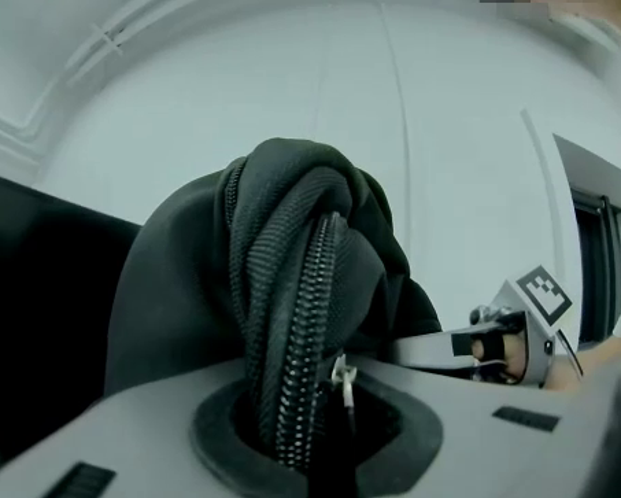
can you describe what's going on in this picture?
a bunched-up piece of dark fabric with a chunky zipper fills the middle of a wide-angle view, just beyond a grey gripper part with a dark-rimmed opening. on the right, a hand is holding another device with a square black and white marker on it. behind it all is a pale wall, with a dark opening at the right edge.
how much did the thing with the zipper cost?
there's no way to tell its price from the photo.
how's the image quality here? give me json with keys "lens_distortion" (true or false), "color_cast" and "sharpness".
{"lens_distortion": true, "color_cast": "slightly cool green", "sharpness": "a bit soft"}
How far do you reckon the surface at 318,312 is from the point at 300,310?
around 0.006 m
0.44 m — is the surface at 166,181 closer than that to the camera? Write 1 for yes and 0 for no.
0
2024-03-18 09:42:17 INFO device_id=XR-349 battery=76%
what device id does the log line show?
the device id is XR-349.
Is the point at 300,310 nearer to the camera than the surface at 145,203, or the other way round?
the point at 300,310
